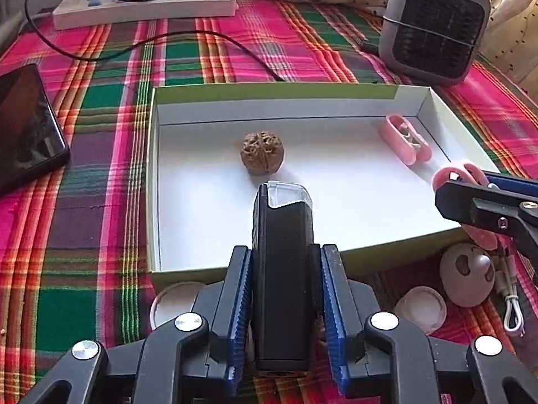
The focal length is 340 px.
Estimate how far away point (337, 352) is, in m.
0.07
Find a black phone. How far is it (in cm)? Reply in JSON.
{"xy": [21, 143], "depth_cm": 20.4}
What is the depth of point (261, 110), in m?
0.27
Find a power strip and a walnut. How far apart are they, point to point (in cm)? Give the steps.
Power strip: pixel (77, 12), depth ≈ 35.5 cm
Walnut: pixel (263, 148), depth ≈ 21.7 cm
Offset in the image plane ≈ 31.8 cm
Depth offset = 35.5 - 21.7 = 13.8 cm
Distance = sqrt(offset in the image plane^2 + depth offset^2) = sqrt(31.8^2 + 13.8^2) = 34.7 cm
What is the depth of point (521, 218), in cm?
10.8
